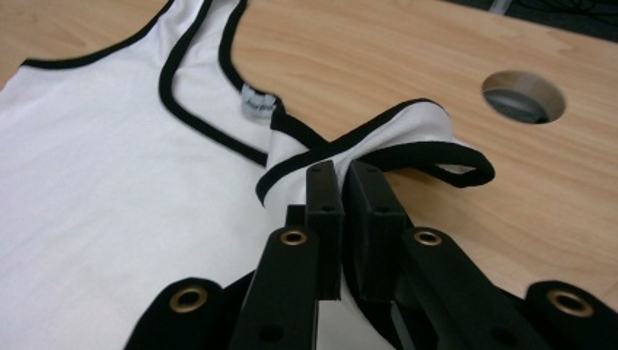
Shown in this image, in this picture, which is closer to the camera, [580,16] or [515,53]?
[515,53]

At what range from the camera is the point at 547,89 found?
8.29 inches

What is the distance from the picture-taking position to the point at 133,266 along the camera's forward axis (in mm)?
152

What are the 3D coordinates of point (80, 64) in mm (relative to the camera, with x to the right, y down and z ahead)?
(-171, -82, 236)

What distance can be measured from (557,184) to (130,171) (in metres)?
0.238

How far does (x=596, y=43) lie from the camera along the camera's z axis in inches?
9.00

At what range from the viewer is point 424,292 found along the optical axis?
58 millimetres

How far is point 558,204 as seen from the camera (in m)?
0.161

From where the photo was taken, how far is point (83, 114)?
212 millimetres

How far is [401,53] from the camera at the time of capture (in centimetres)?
23.4

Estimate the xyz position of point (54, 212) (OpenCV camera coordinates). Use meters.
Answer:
(-0.139, 0.021, 0.172)

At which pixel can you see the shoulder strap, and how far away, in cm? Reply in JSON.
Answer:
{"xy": [407, 143], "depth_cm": 12.9}

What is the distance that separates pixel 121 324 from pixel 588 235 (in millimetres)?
220

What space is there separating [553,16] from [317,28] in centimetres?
168.0

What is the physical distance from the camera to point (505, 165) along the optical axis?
17.6cm

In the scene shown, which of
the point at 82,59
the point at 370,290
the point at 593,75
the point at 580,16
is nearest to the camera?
the point at 370,290

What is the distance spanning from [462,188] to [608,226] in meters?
0.068
